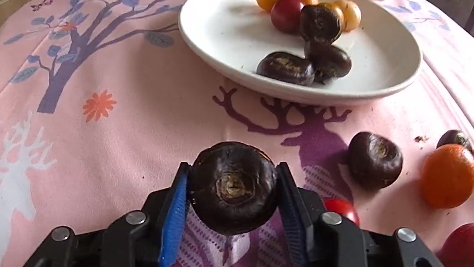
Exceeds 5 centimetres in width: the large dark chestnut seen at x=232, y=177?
No.

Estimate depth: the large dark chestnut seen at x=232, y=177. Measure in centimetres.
~10.5 centimetres.

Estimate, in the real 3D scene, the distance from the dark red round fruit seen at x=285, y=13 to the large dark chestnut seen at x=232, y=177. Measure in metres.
~0.198 metres.

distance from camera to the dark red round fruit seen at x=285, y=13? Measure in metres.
~0.248 metres.

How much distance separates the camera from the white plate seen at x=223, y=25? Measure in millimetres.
~274 millimetres.

